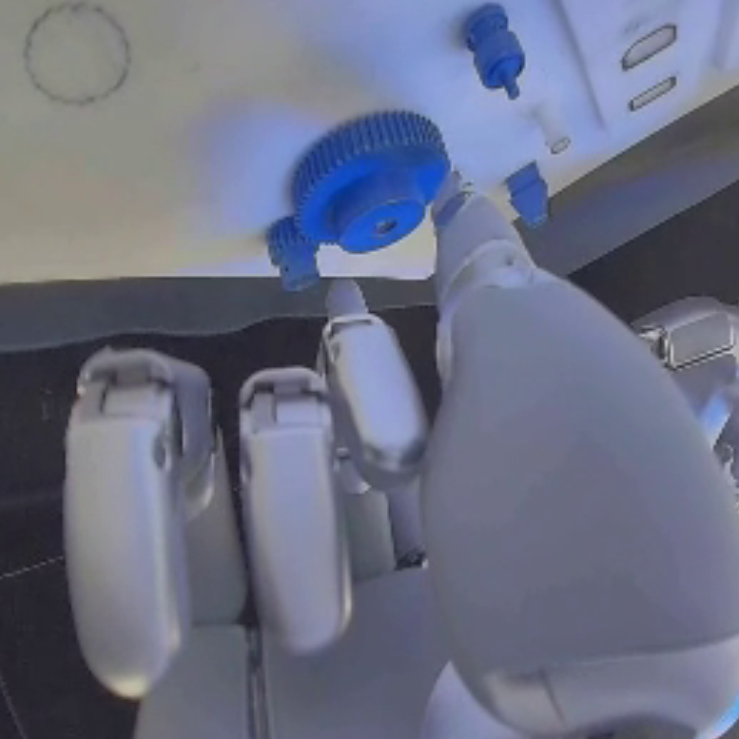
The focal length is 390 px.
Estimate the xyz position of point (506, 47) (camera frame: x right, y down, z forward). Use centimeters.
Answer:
(3.4, -7.0, 8.5)

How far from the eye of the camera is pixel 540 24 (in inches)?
3.62

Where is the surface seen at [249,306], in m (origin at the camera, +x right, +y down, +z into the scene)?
(-0.077, -0.031, 0.242)

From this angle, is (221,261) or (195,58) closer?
(195,58)

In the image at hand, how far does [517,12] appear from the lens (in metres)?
0.087

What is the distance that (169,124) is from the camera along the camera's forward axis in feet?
0.303

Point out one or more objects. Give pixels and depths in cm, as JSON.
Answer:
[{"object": "gear", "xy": [372, 178], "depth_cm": 12.7}]

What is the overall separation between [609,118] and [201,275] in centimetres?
20.0

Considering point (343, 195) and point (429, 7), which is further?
point (343, 195)

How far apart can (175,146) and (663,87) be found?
0.631ft

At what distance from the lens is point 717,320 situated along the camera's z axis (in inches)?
5.78

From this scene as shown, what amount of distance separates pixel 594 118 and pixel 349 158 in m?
0.126

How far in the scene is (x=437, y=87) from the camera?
112mm

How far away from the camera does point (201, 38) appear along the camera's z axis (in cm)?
7.3

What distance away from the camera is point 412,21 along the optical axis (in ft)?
0.281

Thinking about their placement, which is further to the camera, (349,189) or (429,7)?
(349,189)

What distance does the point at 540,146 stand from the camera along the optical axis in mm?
166

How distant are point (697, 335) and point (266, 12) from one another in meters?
0.220
